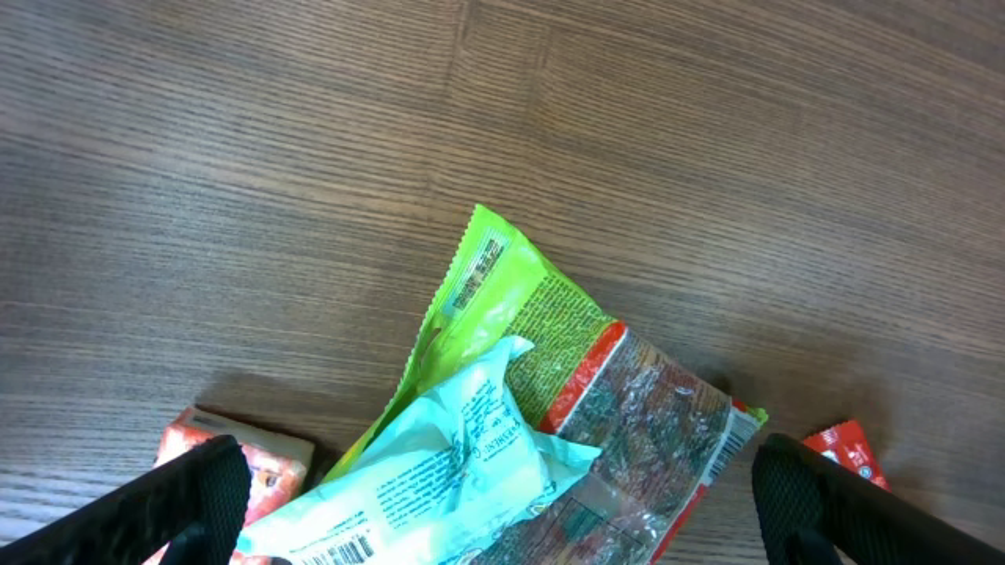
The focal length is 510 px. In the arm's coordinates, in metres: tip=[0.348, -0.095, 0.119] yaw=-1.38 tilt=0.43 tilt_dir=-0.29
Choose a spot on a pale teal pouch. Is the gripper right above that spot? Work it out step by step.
Pale teal pouch: at (459, 473)
Where the gripper would land: (440, 342)
Error right in the picture ≈ 0.003 m
Error up in the picture ≈ -0.040 m
Picture right, in the arm's axes = (cos(yaw), sin(yaw)) = (cos(-1.38), sin(-1.38)) = (0.190, -0.982)
Picture up, in the arm's axes = (-sin(yaw), cos(yaw)) = (0.982, 0.190)
Move = error right * picture right + error up * picture up = 0.003 * (0.190, -0.982) + (-0.040) * (0.982, 0.190) = (-0.039, -0.011) m
Goal = tip + move = (0.348, -0.095) + (-0.039, -0.011) = (0.309, -0.106) m
Distance to move = sqrt((-0.039)^2 + (-0.011)^2) = 0.041 m
Lined up (within 0.02 m)? 0.041 >= 0.02, so no
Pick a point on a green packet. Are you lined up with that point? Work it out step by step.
Green packet: at (605, 393)
Where the gripper would land: (440, 342)
Error right in the picture ≈ 0.070 m
Error up in the picture ≈ -0.024 m
Picture right, in the arm's axes = (cos(yaw), sin(yaw)) = (cos(-1.38), sin(-1.38)) = (0.190, -0.982)
Picture up, in the arm's axes = (-sin(yaw), cos(yaw)) = (0.982, 0.190)
Move = error right * picture right + error up * picture up = 0.070 * (0.190, -0.982) + (-0.024) * (0.982, 0.190) = (-0.010, -0.073) m
Goal = tip + move = (0.348, -0.095) + (-0.010, -0.073) = (0.338, -0.168) m
Distance to move = sqrt((-0.010)^2 + (-0.073)^2) = 0.074 m
Lined up (within 0.02 m)? 0.074 >= 0.02, so no
